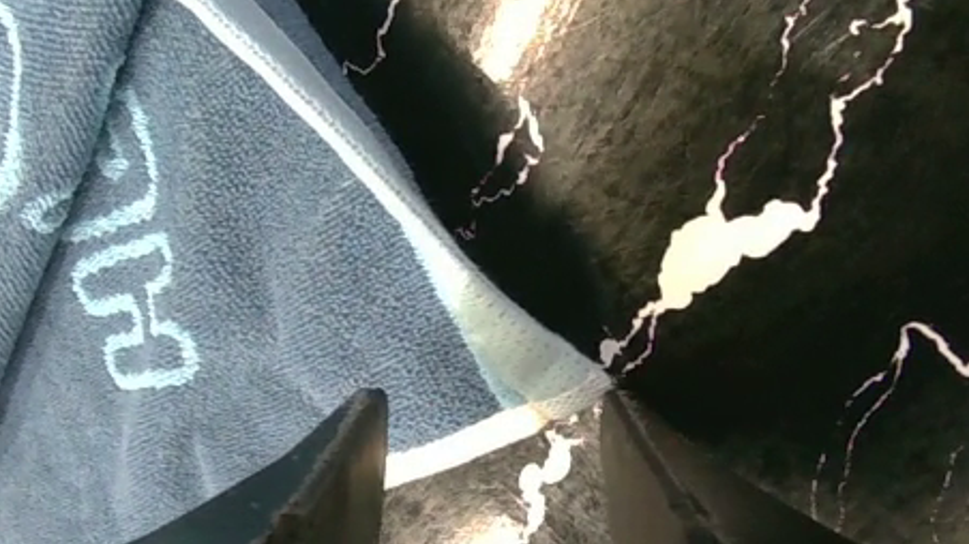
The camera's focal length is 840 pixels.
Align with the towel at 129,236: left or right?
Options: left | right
left
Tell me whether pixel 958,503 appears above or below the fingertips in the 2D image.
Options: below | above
below
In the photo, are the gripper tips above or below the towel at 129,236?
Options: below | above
below
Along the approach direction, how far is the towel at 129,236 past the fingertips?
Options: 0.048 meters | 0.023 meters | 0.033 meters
0.048 meters
